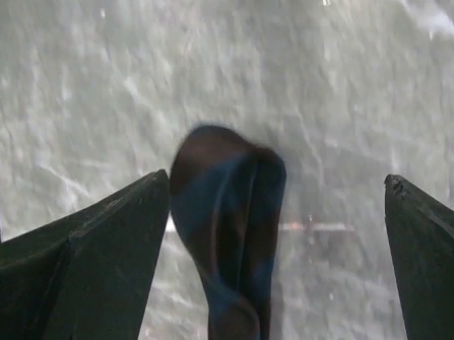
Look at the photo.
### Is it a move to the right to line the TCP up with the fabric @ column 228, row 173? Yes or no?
No

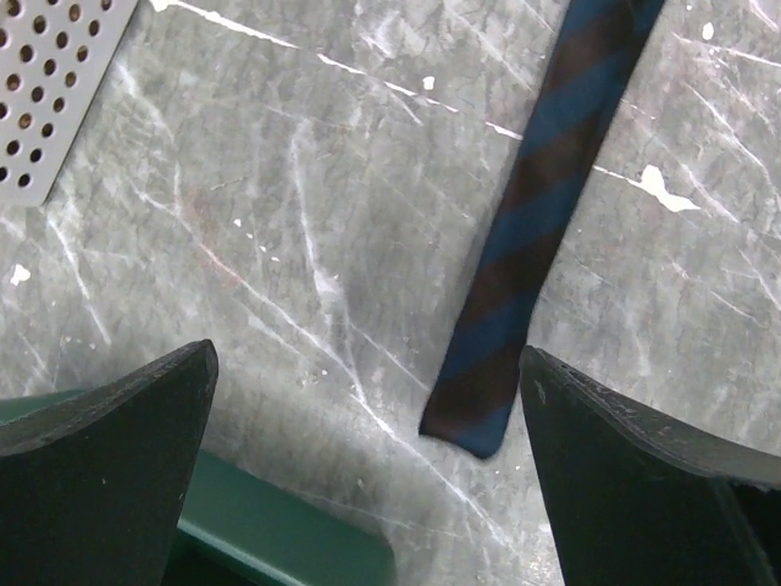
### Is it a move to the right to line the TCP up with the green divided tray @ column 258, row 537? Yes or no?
No

